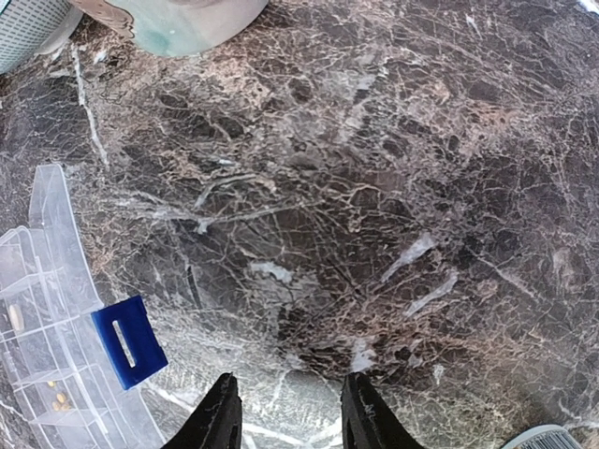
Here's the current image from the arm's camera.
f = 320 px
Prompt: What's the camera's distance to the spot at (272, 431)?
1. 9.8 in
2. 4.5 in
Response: 2

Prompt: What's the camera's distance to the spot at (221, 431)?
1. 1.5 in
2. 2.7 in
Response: 2

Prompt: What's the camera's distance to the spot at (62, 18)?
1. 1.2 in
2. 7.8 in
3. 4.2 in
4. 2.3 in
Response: 3

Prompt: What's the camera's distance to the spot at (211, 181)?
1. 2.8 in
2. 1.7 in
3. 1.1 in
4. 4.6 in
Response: 4

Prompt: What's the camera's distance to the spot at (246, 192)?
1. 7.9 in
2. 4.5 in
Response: 2

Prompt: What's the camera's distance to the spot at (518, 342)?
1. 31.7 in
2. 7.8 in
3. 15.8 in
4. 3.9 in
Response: 4

